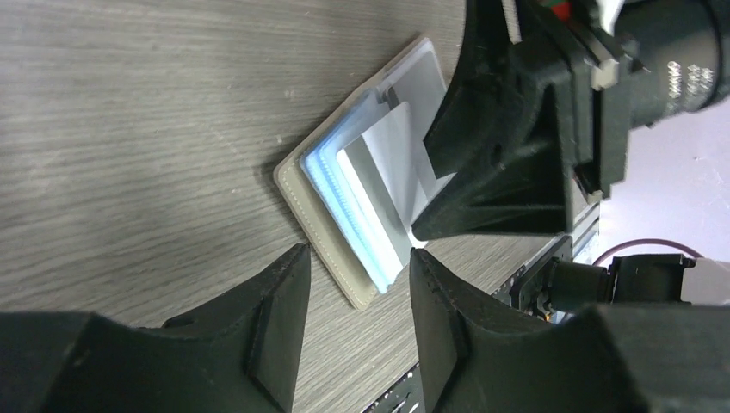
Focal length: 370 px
Operator: Which is closer to the camera if you compare the point at x=468, y=266 and the point at x=231, y=290?
A) the point at x=468, y=266
B) the point at x=231, y=290
Robot: B
Operator: Which is closer to the camera if you compare the point at x=123, y=91 and the point at x=512, y=189?
A) the point at x=512, y=189
B) the point at x=123, y=91
Robot: B
Operator: Which is closer to the camera if you compare the point at x=485, y=41 and the point at x=133, y=47?
A) the point at x=133, y=47
B) the point at x=485, y=41
Robot: A
Operator: depth of the point at x=231, y=337
A) 6 centimetres
B) 21 centimetres
C) 9 centimetres
D) 14 centimetres
Robot: A
Operator: Distance, the point at x=123, y=91 to the point at x=231, y=290?
A) 16 centimetres
B) 3 centimetres
C) 5 centimetres
D) 8 centimetres
Robot: D
